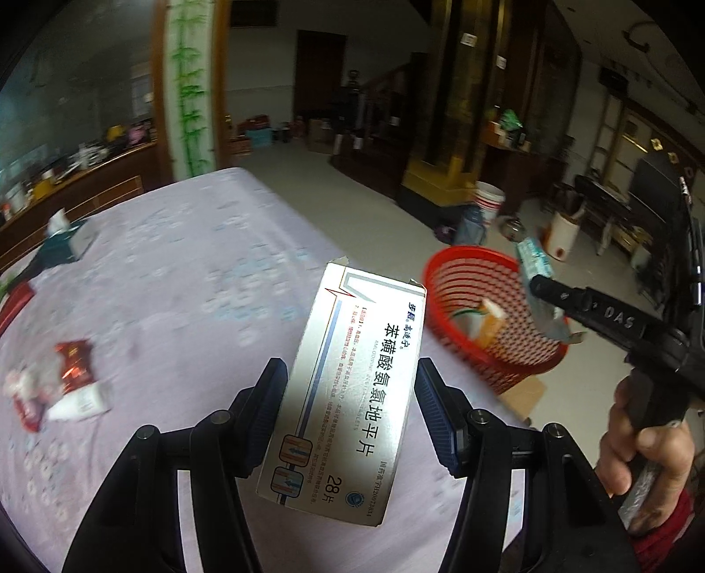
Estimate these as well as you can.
The camera sees the surface at [316, 167] at a depth of 2.92m.
The camera sees the surface at [370, 453] at a depth of 0.09m.
The camera sees the surface at [303, 68] at a depth of 3.37m.
The camera sees the surface at [509, 175] at a depth of 2.03m.
